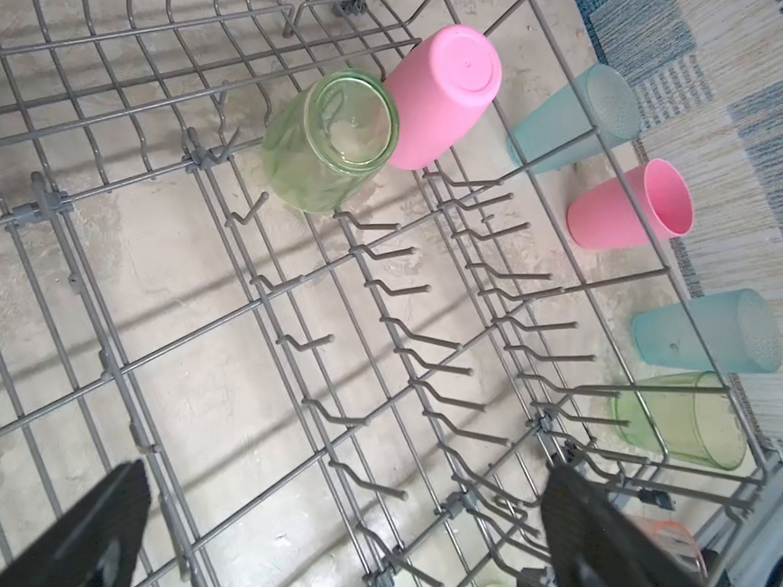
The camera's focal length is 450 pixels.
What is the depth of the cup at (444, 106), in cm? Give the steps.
Actual size ~ 6.8 cm
Edges: (400, 63), (468, 130)
Size in the image = sqrt((468 - 400)**2 + (130 - 63)**2) = 95 px
Depth = focal length * actual size / size in the image = 450 * 6.8 / 95 = 32.2 cm
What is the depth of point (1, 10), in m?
0.329
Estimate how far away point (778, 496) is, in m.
0.584
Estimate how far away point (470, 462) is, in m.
0.397
